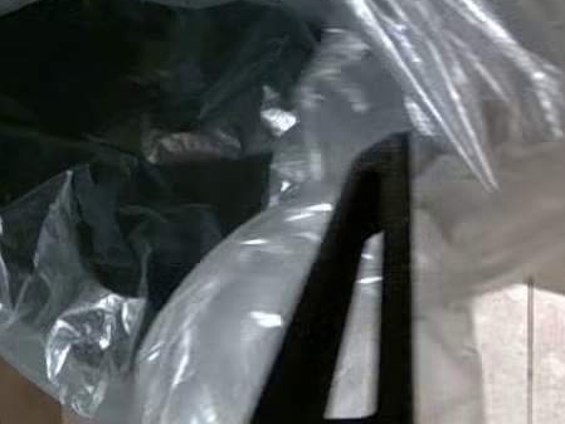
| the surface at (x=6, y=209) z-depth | 29.4 centimeters |
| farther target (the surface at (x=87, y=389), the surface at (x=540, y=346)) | the surface at (x=540, y=346) |
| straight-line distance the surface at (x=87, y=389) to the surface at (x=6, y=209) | 7.0 centimeters |
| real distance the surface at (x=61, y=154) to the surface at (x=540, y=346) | 31.2 centimeters |
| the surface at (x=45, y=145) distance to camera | 29.9 centimeters |
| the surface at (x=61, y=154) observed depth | 29.7 centimeters |
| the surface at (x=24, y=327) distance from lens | 27.3 centimeters |
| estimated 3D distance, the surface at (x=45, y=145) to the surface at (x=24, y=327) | 6.4 centimeters |
